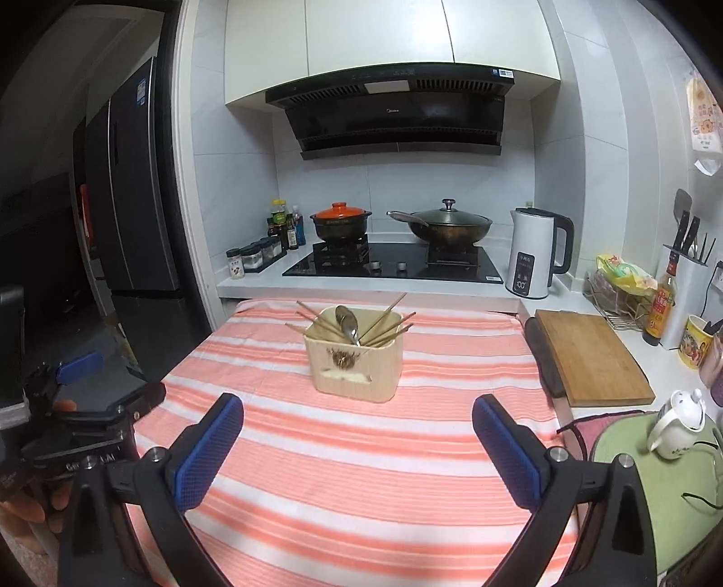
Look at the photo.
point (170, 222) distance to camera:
0.791 m
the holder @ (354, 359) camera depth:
0.455 m
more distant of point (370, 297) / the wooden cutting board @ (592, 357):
point (370, 297)
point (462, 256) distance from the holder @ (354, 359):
0.661 m
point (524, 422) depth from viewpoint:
0.380 m
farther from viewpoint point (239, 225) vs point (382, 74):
point (239, 225)
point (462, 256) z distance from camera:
0.921 m
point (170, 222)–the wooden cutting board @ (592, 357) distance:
1.263 m
